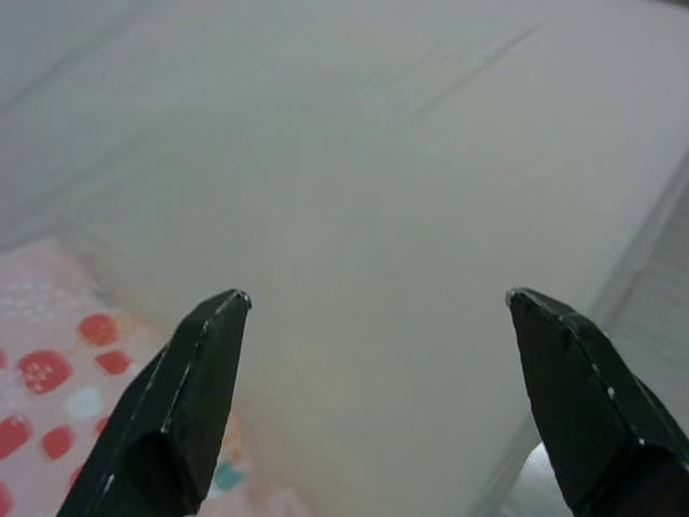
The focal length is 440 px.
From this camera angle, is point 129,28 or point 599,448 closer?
point 599,448

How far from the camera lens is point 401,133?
1.786 ft

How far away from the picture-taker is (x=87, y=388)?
1.137 ft

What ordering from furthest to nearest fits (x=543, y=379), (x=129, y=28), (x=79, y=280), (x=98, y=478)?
1. (x=129, y=28)
2. (x=79, y=280)
3. (x=543, y=379)
4. (x=98, y=478)

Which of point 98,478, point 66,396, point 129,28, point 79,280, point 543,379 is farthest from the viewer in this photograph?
point 129,28

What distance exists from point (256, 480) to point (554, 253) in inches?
13.19

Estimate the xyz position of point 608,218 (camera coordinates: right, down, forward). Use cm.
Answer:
(26.0, -4.0, 45.2)

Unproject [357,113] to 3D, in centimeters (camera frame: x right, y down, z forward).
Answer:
(0.8, -18.5, 57.5)

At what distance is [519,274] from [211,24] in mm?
689

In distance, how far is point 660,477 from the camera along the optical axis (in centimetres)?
6.4

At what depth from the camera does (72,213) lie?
1.827ft

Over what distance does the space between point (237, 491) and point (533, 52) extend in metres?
0.620

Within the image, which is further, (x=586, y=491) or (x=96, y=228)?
(x=96, y=228)

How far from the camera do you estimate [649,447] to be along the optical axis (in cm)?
6.5

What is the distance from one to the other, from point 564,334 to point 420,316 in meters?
0.339

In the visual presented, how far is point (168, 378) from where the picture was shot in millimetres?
74

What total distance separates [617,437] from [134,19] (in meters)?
0.990

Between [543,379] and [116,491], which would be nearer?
[116,491]

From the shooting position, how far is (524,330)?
105 mm

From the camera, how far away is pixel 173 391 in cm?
7.2

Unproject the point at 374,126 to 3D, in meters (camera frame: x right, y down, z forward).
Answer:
(0.028, -0.163, 0.556)

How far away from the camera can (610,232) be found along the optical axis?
1.461 ft

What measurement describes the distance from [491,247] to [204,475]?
40.2cm
